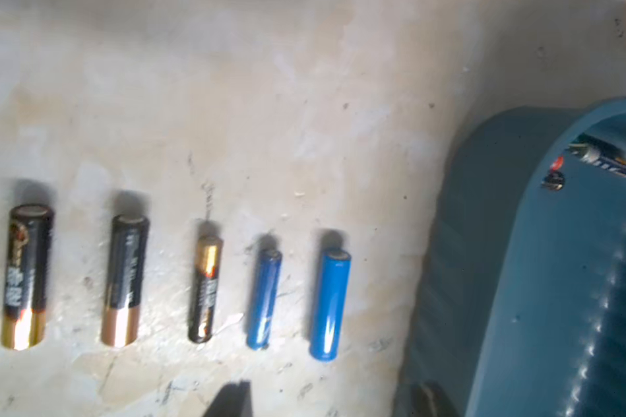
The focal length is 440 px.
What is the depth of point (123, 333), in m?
0.176
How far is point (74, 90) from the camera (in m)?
0.164
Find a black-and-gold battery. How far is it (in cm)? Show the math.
Pixel: (30, 238)
Edge pixels: (20, 350), (32, 204)
Apparent span = sqrt((32 - 20)^2 + (350 - 204)^2) = 146 px
True span ≈ 5.3 cm
Distance = focal length * true span / apparent span = 440 * 5.3 / 146 = 16.0 cm
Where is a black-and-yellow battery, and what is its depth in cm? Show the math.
Pixel: (210, 243)
Edge pixels: (198, 342), (210, 235)
Apparent span = sqrt((210 - 198)^2 + (342 - 235)^2) = 108 px
True span ≈ 4.5 cm
Distance = focal length * true span / apparent span = 440 * 4.5 / 108 = 18.3 cm
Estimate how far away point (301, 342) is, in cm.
21.7
